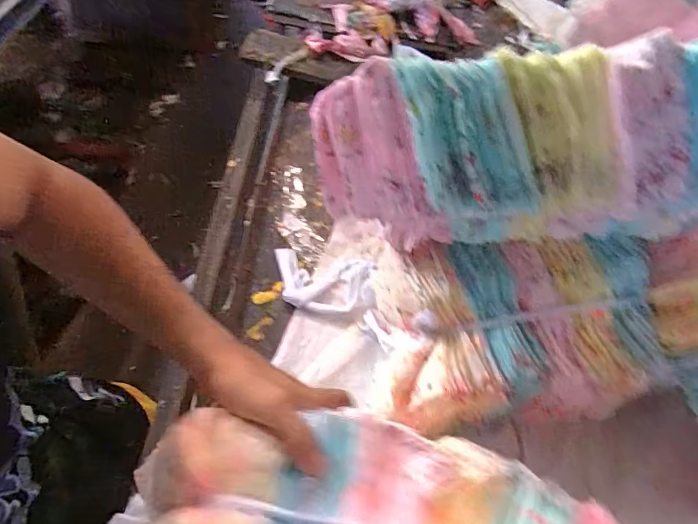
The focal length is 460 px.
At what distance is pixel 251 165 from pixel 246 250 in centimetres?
18.0

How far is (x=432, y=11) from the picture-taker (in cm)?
97.7

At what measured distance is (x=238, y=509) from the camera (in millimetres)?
348

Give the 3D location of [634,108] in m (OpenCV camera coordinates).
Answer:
(0.224, -0.121, 0.346)

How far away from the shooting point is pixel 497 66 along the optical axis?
342 mm

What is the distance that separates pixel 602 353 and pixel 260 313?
1.351 ft

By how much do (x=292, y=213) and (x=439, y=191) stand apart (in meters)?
0.387

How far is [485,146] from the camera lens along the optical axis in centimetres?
35.0

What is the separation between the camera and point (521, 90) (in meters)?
0.349

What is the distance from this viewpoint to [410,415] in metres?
0.487

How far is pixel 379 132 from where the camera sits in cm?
36.6

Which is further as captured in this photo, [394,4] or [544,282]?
[394,4]

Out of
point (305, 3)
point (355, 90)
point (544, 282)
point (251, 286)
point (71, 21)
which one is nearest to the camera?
point (355, 90)

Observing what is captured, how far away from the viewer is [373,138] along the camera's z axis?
0.371 meters

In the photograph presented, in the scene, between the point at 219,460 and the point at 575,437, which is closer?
the point at 219,460

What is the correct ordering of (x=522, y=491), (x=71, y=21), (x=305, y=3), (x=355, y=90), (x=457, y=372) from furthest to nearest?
1. (x=71, y=21)
2. (x=305, y=3)
3. (x=457, y=372)
4. (x=522, y=491)
5. (x=355, y=90)

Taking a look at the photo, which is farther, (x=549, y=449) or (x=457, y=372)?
(x=549, y=449)

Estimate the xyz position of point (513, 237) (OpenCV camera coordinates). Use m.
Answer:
(0.176, -0.028, 0.486)

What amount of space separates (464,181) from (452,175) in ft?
0.035

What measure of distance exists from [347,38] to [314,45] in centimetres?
7.2

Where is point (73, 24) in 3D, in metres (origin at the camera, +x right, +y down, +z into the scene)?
(-1.225, -1.060, 1.939)

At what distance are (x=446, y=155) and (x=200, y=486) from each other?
0.310 metres

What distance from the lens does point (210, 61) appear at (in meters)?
2.092
